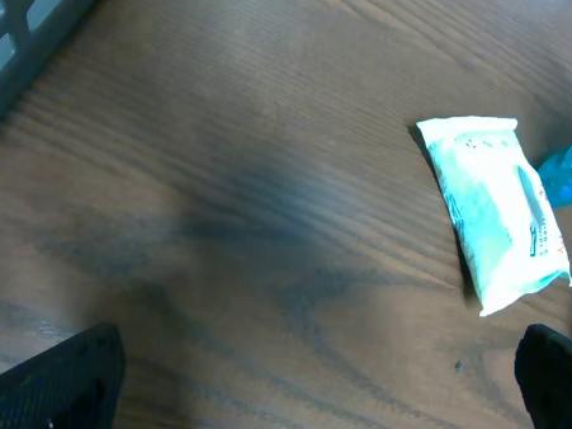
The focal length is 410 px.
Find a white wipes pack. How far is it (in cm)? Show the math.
Location: (494, 193)
Endpoints: (468, 117), (527, 292)
Apparent size = sqrt((527 - 468)^2 + (292 - 117)^2) = 185 px
Real size ≈ 11.5 cm
Distance = focal length * real size / apparent size = 410 * 11.5 / 185 = 25.5 cm
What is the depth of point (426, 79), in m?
0.298
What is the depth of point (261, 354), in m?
0.192
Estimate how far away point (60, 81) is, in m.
0.196
